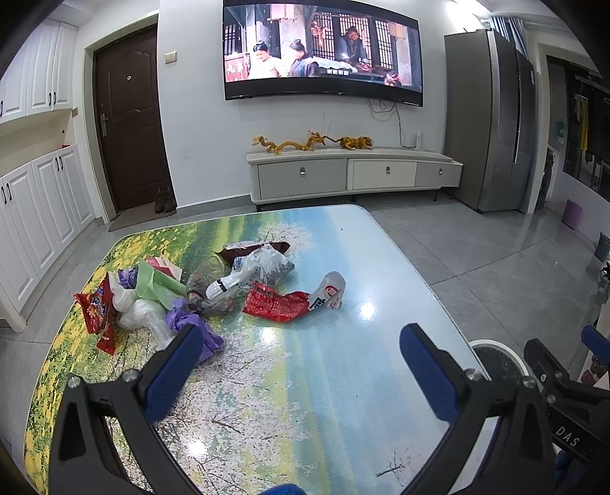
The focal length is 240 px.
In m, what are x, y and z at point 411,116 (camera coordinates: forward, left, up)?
(1.594, -0.952, 1.210)

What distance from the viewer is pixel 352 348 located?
22.0cm

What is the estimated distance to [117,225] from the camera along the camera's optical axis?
67.21 inches

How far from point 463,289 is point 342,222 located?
32.91 inches

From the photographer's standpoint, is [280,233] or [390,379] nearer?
[390,379]

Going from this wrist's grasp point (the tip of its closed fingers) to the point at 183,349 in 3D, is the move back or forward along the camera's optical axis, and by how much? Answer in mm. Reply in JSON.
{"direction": "back", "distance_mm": 47}

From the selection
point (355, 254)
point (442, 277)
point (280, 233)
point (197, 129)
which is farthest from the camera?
point (197, 129)

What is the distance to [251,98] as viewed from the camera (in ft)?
4.291

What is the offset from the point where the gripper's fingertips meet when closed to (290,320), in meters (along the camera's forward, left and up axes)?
(0.118, 0.012, -0.034)

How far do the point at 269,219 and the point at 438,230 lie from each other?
1.319m

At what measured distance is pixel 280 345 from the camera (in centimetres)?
22.7

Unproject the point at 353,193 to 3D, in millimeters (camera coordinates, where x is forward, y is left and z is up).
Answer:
(1584, -363, 447)

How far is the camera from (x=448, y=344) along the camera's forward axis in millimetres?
207

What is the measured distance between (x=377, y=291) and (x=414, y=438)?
18.6 cm

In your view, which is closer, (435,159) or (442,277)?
(442,277)

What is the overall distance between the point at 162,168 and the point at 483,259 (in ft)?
8.934

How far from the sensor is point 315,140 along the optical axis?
1.484 metres

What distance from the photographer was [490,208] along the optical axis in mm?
1583

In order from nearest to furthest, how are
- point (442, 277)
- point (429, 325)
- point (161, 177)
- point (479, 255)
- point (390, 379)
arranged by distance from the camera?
point (390, 379) → point (429, 325) → point (442, 277) → point (479, 255) → point (161, 177)

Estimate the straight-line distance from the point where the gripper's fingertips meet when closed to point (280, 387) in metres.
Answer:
0.104

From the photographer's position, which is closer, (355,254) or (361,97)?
(355,254)

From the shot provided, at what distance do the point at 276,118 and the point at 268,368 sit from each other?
163.4 cm

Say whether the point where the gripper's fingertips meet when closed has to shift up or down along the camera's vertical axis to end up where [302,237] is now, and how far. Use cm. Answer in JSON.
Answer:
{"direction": "up", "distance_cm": 6.7}

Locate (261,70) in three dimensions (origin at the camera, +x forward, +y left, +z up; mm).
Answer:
(1155, 264, 1215)

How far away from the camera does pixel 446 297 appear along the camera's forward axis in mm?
865

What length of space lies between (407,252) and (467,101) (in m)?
1.613

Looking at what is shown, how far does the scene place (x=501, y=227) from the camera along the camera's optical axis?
1405 millimetres
